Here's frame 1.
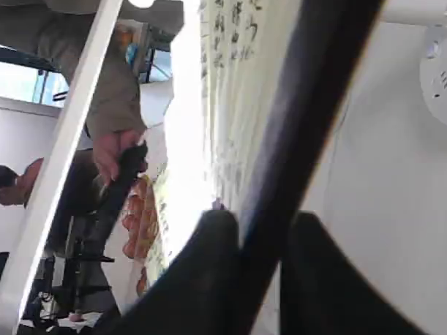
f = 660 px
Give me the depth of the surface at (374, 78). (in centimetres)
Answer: About 73.9 cm
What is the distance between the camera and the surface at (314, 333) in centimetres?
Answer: About 7.6 cm
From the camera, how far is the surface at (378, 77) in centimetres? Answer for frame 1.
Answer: About 72.9 cm
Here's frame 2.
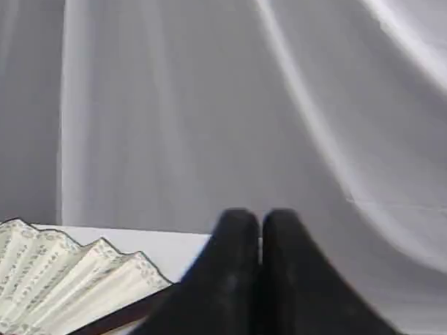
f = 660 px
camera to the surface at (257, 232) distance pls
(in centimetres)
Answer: About 10.9 cm
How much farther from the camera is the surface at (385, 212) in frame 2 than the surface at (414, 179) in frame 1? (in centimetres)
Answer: 117.5 cm
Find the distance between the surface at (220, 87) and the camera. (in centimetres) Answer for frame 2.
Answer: About 165.1 cm
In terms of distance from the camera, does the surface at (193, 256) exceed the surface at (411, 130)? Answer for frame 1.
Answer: No
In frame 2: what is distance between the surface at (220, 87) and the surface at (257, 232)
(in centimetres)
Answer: About 155.6 cm
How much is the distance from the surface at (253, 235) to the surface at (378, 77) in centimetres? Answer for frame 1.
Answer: About 65.6 cm
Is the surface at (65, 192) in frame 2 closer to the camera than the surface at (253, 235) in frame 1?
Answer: No
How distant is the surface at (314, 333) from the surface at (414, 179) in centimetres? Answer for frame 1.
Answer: About 58.3 cm
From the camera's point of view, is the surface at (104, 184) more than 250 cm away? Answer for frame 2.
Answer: No
